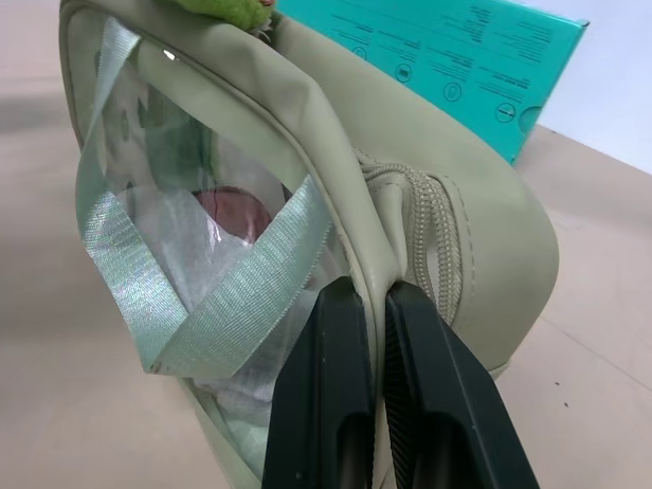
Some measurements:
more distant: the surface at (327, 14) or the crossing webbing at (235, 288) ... The surface at (327, 14).
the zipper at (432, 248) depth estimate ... 4 inches.
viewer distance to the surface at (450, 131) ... 5 inches.
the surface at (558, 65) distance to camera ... 14 inches.
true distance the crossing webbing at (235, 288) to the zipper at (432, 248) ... 2 inches.
